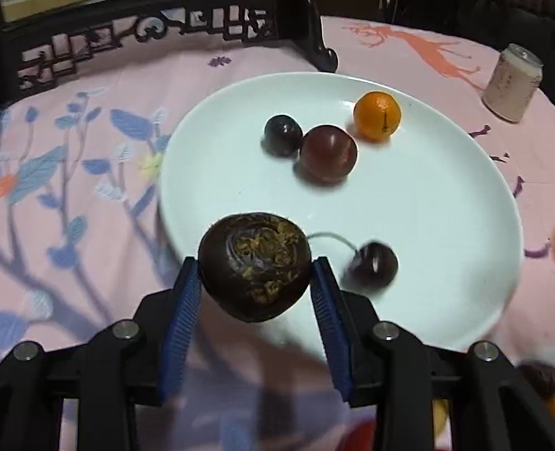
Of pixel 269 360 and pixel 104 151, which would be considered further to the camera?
pixel 104 151

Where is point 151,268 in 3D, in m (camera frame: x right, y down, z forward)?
(-0.074, 0.027, 0.194)

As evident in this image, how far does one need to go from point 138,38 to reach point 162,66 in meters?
0.043

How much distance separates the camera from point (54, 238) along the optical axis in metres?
0.195

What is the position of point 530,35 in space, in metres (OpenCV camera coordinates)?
(1.301, -0.875, 1.178)

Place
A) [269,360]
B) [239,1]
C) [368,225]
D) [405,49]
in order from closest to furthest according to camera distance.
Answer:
[269,360], [368,225], [239,1], [405,49]

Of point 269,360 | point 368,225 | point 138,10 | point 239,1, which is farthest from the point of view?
point 239,1

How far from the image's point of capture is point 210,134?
0.241m

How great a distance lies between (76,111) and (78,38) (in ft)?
0.269

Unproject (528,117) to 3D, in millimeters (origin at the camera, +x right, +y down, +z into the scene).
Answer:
(364, -137, 378)

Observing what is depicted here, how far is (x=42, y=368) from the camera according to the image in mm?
63

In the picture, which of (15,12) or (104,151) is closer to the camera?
(104,151)

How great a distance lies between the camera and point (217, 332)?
7.00 inches

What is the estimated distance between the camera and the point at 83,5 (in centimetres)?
23.9

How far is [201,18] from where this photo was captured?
1.043 ft

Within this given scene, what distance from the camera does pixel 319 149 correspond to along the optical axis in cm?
22.3

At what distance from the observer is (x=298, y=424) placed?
0.154m

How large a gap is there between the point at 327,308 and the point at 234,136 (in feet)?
0.611

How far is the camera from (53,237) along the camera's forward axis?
7.69 inches

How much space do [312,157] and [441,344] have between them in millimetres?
142

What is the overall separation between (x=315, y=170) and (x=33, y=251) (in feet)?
0.657

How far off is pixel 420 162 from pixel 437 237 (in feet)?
0.257
